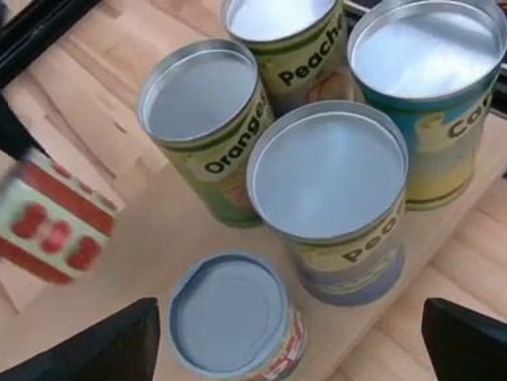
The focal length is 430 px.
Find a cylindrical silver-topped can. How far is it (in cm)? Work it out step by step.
Position in the image: (203, 104)
Edge pixels: (177, 169), (267, 97)
Apparent size = √((267 − 177)² + (169 − 97)²) = 115 px
Actual size ≈ 6.1 cm
Distance = focal length × actual size / apparent size = 430 × 6.1 / 115 = 22.8 cm
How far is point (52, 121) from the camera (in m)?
0.48
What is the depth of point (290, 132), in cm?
19.7
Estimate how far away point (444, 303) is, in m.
0.10
